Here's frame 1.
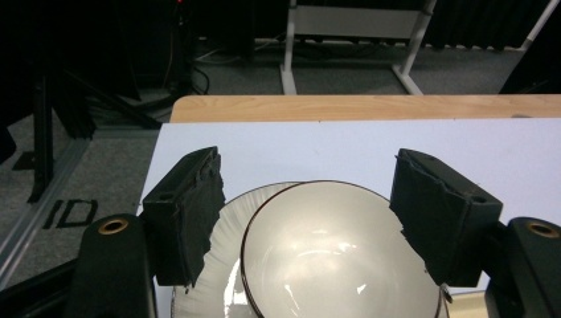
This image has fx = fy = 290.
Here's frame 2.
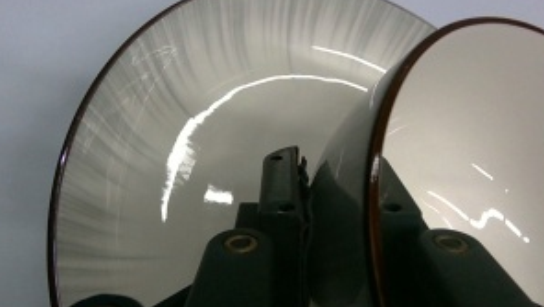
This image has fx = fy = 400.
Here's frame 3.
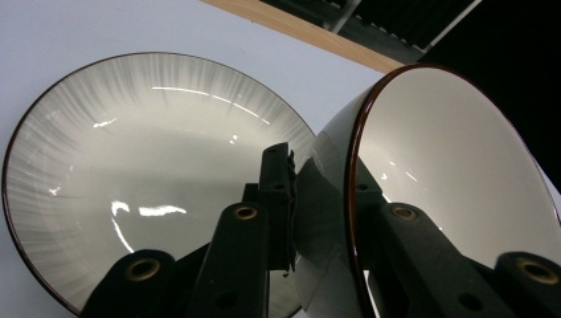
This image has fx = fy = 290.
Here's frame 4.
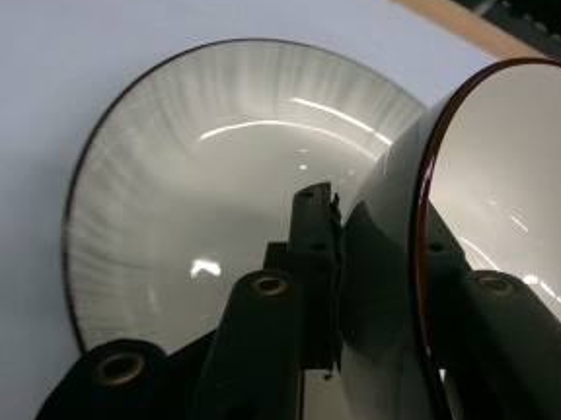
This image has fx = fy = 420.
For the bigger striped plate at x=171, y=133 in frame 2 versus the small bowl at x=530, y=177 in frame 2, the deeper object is the small bowl.
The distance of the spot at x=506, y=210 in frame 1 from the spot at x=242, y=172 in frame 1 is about 273 millimeters.
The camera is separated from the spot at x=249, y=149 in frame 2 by 140 millimeters.
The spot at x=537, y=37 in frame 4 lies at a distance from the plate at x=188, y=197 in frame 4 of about 2398 millimeters.
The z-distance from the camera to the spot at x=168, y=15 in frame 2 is 119 millimeters.
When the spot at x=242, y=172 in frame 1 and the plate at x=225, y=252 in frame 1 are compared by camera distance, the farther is the spot at x=242, y=172 in frame 1.
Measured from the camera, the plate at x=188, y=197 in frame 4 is 155 millimeters away.
